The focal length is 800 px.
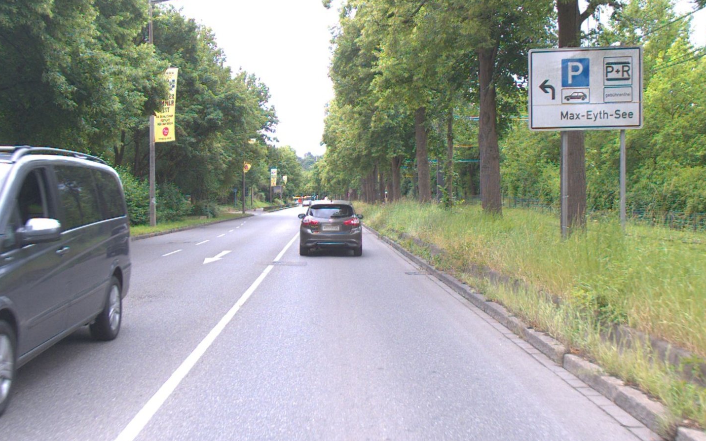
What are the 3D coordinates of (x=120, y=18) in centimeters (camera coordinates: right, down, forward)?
(-829, -685, 2813)

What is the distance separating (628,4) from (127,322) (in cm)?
1017

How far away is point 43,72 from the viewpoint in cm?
2291

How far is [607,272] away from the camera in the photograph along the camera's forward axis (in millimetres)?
8673

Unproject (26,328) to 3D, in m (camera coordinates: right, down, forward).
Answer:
(-2.42, 0.77, 5.92)

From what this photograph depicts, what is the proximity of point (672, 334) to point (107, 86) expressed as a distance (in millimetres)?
20884

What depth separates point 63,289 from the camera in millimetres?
6841

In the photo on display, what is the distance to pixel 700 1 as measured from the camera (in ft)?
26.4

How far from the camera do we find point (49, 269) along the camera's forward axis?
6.53 m

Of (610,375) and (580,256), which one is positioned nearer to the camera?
(610,375)

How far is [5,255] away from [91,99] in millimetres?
20428

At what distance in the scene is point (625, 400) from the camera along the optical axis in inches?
244

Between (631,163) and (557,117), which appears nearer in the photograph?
(557,117)

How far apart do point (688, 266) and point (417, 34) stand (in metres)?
22.6

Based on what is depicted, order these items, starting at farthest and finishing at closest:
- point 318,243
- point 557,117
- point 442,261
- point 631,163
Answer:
1. point 631,163
2. point 318,243
3. point 442,261
4. point 557,117

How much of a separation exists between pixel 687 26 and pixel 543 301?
3.18 m

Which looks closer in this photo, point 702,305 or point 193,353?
point 702,305

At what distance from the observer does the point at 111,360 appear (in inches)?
297

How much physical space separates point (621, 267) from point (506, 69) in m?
14.9

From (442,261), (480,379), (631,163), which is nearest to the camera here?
(480,379)

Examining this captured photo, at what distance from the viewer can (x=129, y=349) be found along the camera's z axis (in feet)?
26.8

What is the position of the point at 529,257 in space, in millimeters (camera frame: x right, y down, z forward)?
(2590, 523, 11759)

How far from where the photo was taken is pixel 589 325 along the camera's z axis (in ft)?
24.7
